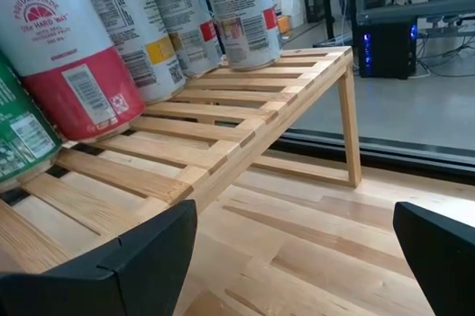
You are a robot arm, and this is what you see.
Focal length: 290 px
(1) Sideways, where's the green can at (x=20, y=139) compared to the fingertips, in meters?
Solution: About 0.171 m to the left, I think.
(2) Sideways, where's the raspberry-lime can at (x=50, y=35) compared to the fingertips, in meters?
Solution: About 0.150 m to the left, I think.
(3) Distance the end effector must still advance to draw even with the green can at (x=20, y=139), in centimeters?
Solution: 7.9 cm ahead.
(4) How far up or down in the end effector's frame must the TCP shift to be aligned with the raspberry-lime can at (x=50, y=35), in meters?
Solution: Move 0.066 m up.
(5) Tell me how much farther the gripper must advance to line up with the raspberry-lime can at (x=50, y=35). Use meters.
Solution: Something like 0.098 m.
